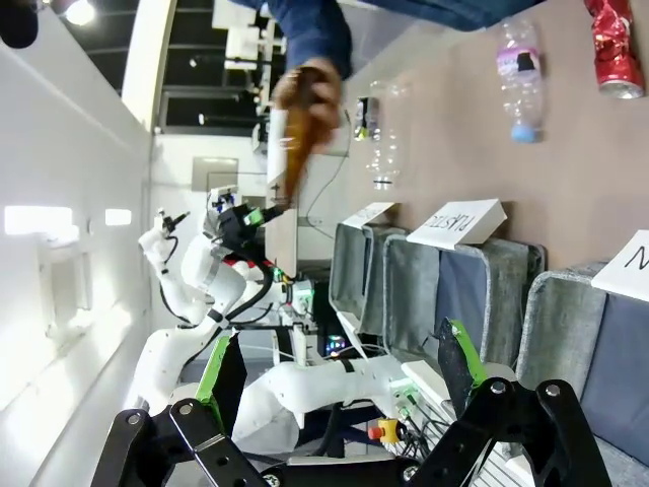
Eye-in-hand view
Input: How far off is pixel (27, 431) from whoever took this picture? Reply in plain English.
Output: The scene depth at pixel (27, 431) is 1.51 meters.
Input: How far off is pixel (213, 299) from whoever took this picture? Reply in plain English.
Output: The scene depth at pixel (213, 299) is 0.99 meters.
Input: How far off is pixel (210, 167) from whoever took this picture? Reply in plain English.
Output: The scene depth at pixel (210, 167) is 5.74 meters.
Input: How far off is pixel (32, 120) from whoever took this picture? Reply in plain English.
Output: The scene depth at pixel (32, 120) is 1.81 meters.
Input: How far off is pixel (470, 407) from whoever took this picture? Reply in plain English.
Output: The scene depth at pixel (470, 407) is 0.09 meters.
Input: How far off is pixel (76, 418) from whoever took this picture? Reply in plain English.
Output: The scene depth at pixel (76, 418) is 2.30 meters.
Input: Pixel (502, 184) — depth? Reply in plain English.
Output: The picture puts pixel (502, 184) at a depth of 0.49 meters.
